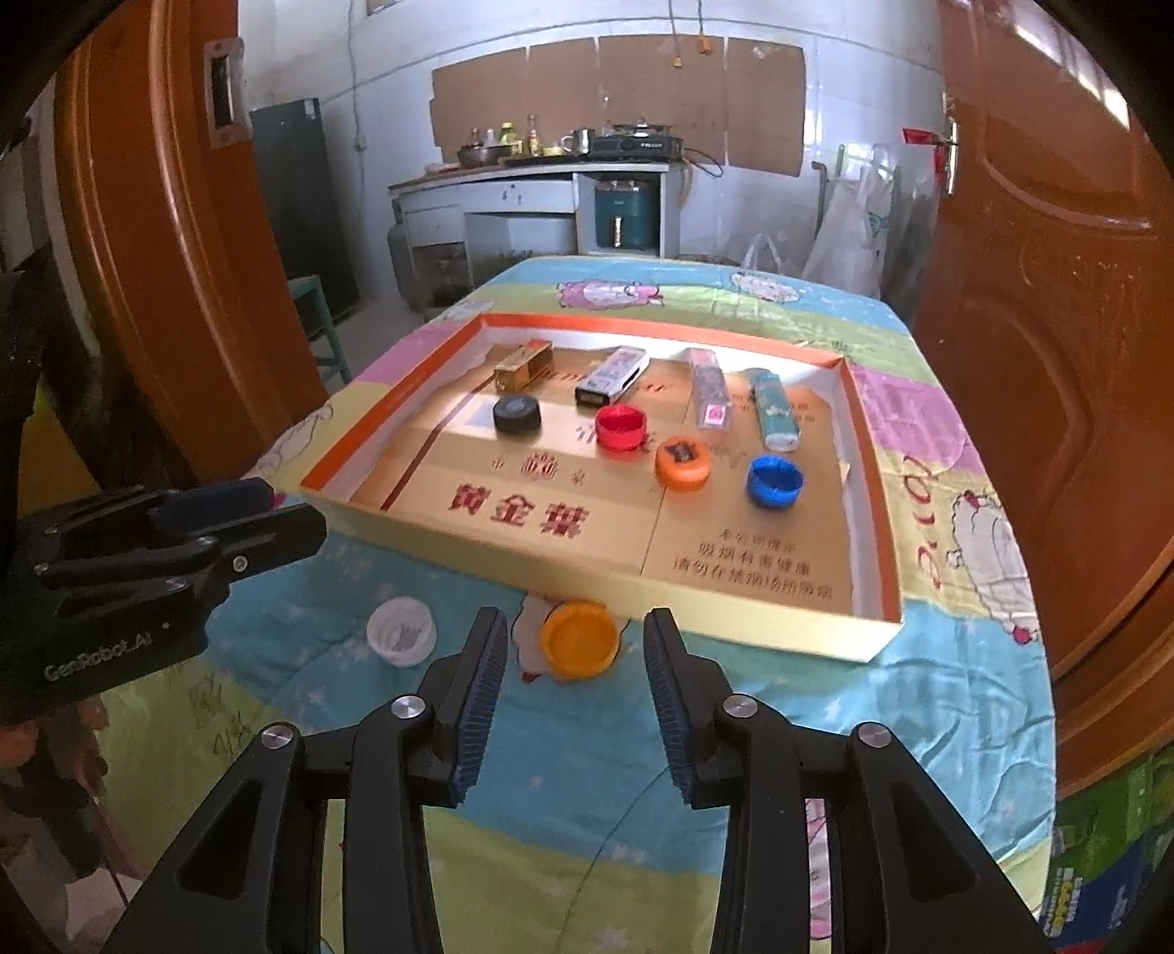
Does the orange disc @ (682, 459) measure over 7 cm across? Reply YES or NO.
NO
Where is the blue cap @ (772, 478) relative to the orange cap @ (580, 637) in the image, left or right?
right
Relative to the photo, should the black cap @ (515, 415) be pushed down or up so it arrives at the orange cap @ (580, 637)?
down
